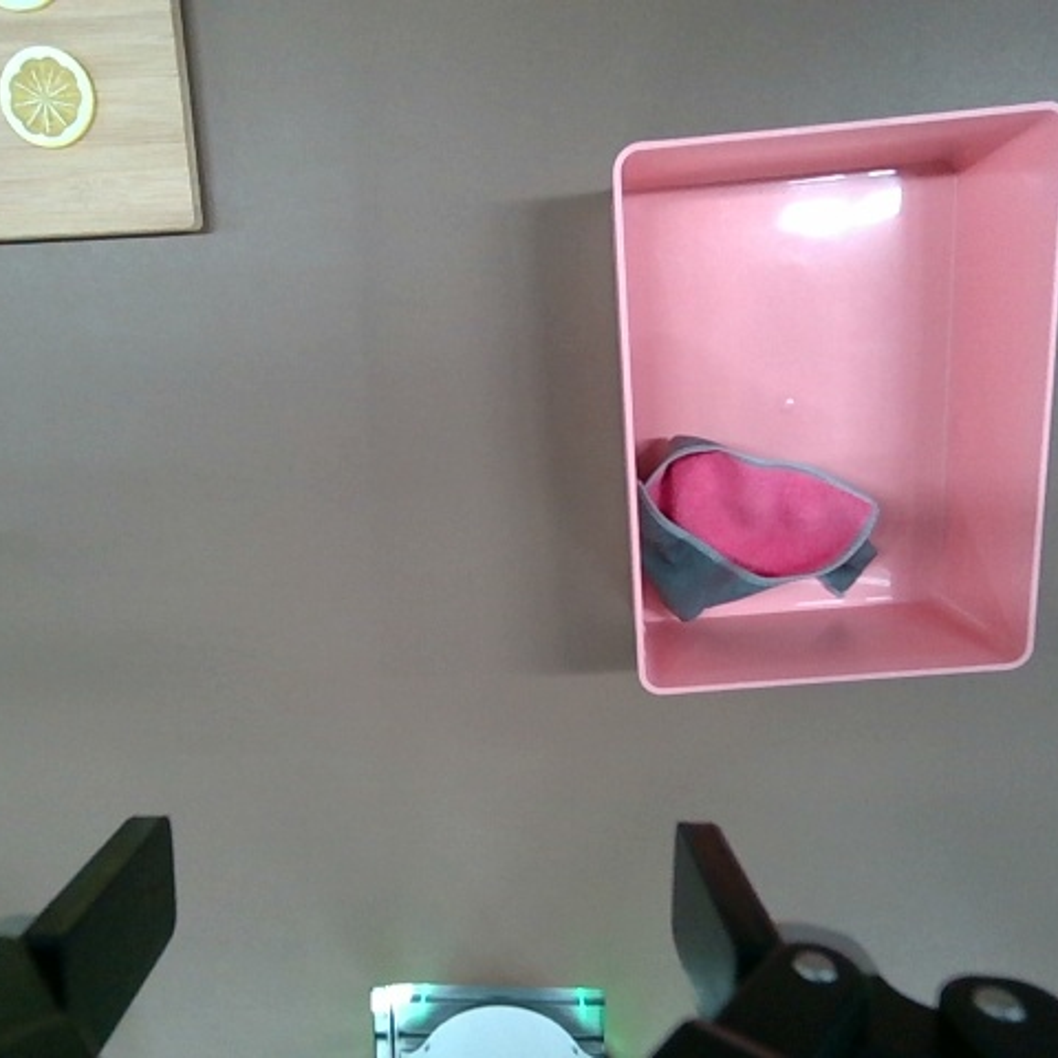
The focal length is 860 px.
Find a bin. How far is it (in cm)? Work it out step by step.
Position in the image: (838, 135)
Edge pixels: (838, 123), (866, 678)
Span in the image = sqrt((866 - 838)^2 + (678 - 123)^2) = 556 px
Real span: about 32.5 cm
Depth = focal length * real span / span in the image = 860 * 32.5 / 556 = 50.3 cm
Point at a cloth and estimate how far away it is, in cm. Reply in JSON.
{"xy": [759, 525], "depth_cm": 58.2}
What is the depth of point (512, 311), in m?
0.574
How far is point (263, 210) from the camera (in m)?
0.562
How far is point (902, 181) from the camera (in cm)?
54.6
